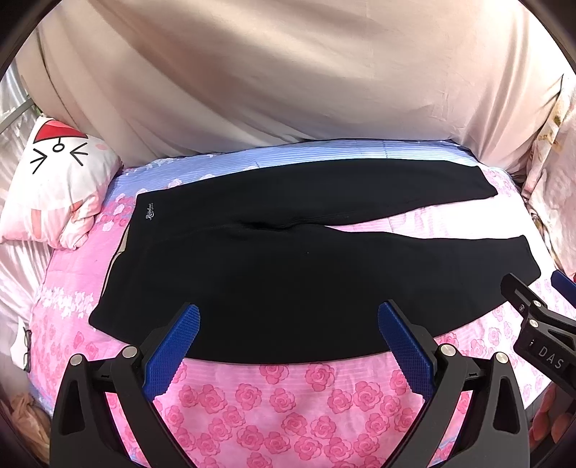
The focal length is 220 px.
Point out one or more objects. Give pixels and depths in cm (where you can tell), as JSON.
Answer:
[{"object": "black pants", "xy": [299, 259], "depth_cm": 32.7}, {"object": "pink rose-print bedspread", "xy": [288, 396], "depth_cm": 22.3}, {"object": "cartoon pillow", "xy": [54, 187]}]

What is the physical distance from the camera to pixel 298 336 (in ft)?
0.86

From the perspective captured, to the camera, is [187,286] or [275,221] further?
[275,221]

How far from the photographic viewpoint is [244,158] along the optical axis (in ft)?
1.68

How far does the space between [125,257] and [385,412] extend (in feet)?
1.61

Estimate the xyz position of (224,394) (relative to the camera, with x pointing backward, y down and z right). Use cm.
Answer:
(-22.5, 19.3, -8.2)

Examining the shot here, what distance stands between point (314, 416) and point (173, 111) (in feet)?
2.00

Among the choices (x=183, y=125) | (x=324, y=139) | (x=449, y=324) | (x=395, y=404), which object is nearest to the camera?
(x=395, y=404)

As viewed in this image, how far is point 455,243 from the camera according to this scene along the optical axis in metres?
0.33

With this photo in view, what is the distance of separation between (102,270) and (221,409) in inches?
14.47

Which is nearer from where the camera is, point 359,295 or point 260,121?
point 359,295

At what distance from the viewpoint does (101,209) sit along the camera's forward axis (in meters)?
0.47

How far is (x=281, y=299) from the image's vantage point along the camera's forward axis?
11.57 inches

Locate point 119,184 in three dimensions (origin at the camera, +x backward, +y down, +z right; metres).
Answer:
(-0.517, -0.172, -0.516)

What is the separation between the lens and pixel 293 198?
1.315 feet

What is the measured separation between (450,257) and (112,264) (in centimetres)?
63.4

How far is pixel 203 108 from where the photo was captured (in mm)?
398

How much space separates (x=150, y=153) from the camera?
0.51 meters
